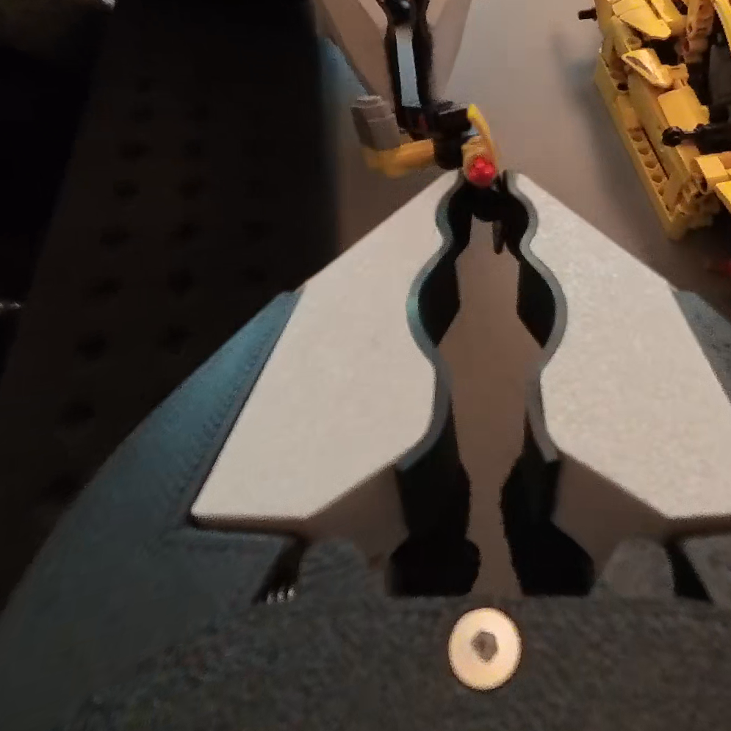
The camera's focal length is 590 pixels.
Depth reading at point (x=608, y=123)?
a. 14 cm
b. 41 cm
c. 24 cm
c

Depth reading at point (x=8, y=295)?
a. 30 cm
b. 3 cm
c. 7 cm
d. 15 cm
a

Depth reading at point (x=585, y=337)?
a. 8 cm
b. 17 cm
a

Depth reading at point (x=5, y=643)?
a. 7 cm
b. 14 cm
a

